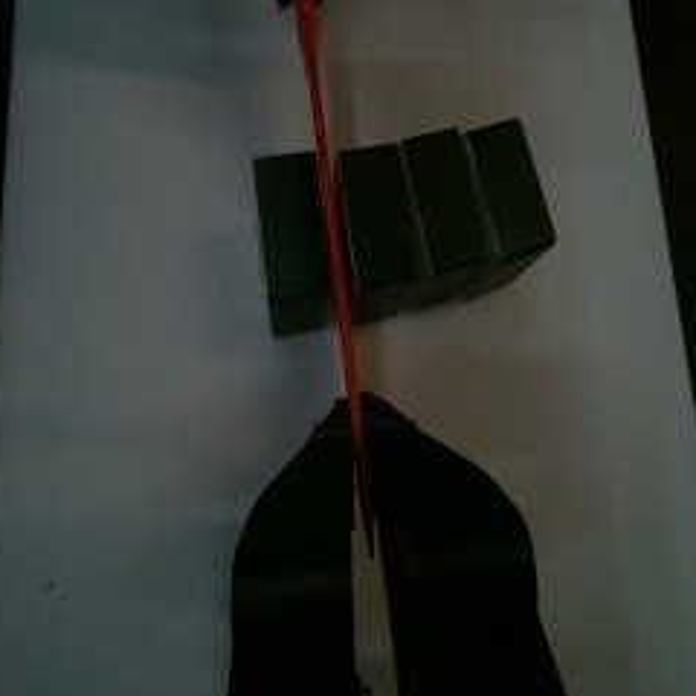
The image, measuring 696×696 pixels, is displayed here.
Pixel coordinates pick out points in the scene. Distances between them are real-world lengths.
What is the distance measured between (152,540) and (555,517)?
5.17 inches

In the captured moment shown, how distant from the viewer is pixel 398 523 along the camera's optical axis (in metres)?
0.087

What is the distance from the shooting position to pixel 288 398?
0.496 ft

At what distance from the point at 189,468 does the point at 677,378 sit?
173 millimetres

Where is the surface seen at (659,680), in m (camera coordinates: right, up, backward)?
(0.099, -0.079, -0.140)

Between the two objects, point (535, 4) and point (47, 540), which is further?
point (535, 4)

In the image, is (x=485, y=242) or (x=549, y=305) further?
(x=549, y=305)

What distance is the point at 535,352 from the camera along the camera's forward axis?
160 millimetres

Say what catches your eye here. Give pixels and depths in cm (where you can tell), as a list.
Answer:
- roll [416,224]: 12.9 cm
- knife [332,216]

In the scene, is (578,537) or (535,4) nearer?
(578,537)

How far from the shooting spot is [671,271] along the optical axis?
16.8 cm

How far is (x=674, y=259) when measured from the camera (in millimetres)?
169

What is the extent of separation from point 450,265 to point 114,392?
0.370ft

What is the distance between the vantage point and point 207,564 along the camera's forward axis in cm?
14.0

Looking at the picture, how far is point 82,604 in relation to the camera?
5.34 inches

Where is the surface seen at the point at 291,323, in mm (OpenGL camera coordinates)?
(-18, 6, -141)

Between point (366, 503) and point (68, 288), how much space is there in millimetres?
118

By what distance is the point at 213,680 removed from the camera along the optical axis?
0.437 feet
